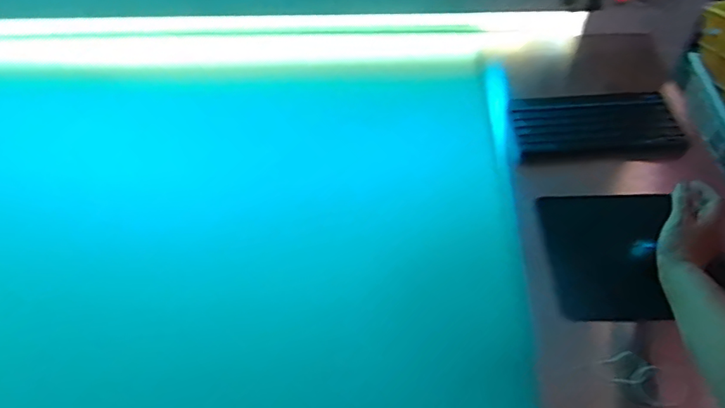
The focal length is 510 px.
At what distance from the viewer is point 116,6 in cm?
139.4

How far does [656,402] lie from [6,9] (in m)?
1.768

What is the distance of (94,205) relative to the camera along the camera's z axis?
100.3 centimetres

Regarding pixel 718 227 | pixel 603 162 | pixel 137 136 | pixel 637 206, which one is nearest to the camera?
pixel 718 227

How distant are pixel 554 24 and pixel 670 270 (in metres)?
0.642

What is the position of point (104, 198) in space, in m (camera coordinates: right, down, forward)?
(-0.513, -0.011, 1.017)

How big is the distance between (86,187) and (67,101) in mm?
228

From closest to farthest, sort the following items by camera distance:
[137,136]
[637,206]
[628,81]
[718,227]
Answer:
[718,227], [637,206], [628,81], [137,136]

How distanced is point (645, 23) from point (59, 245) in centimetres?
120.4

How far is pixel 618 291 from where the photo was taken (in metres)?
0.687

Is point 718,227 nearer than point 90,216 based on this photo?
Yes

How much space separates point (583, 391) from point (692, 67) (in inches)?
57.02

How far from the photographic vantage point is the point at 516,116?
889 mm

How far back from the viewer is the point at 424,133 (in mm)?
1051

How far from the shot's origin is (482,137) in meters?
0.961

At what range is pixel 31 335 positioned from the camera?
89.1cm

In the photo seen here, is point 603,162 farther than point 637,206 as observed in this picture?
Yes

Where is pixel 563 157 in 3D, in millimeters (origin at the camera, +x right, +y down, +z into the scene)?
(340, -79, 866)

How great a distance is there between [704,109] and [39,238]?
5.799ft

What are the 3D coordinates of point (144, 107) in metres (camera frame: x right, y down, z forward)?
(-0.466, -0.206, 1.094)

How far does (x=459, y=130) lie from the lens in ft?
3.305

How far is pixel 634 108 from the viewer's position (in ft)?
2.865

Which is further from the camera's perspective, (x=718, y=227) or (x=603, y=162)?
(x=603, y=162)
